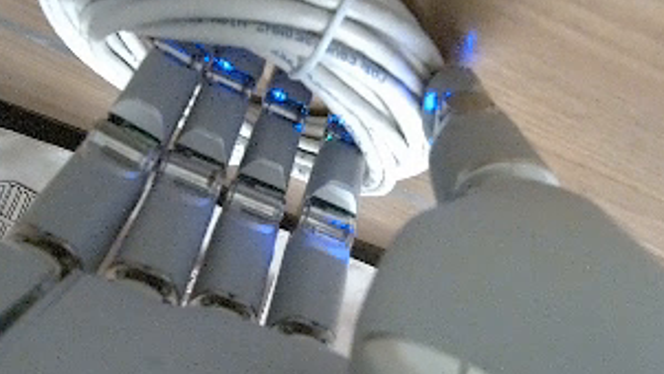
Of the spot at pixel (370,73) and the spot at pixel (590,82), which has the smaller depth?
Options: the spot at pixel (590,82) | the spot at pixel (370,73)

the spot at pixel (370,73)

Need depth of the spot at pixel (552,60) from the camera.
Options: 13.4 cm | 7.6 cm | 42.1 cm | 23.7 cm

13.4 cm

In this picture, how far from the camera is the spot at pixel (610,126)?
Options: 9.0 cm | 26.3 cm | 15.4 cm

15.4 cm

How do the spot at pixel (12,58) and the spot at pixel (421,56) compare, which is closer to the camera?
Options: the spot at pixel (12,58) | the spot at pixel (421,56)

the spot at pixel (421,56)

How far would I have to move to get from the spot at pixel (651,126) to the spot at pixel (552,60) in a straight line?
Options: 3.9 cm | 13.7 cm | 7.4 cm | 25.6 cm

3.9 cm

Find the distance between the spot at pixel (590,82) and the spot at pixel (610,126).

2.4 cm

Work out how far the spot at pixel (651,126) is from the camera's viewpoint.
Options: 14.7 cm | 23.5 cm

14.7 cm

